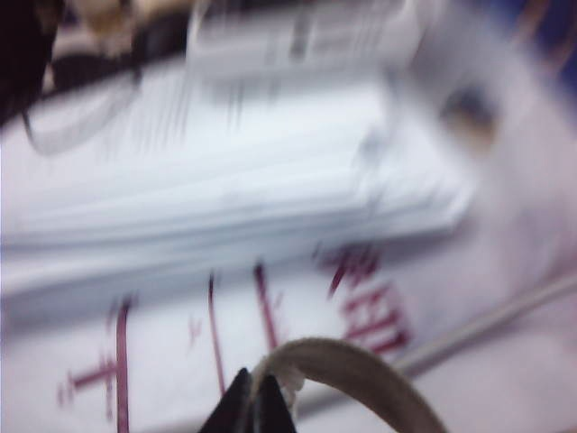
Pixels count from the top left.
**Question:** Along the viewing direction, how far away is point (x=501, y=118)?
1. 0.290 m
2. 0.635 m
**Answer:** 1. 0.290 m

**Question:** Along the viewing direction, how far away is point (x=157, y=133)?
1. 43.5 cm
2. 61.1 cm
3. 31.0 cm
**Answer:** 3. 31.0 cm

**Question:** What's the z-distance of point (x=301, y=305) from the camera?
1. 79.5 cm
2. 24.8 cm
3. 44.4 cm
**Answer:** 2. 24.8 cm

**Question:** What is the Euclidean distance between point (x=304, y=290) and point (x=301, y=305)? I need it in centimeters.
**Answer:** 1.0 cm

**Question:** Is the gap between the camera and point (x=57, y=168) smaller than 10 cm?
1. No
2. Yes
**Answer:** 1. No

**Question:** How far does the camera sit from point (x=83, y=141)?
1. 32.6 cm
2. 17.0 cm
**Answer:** 1. 32.6 cm

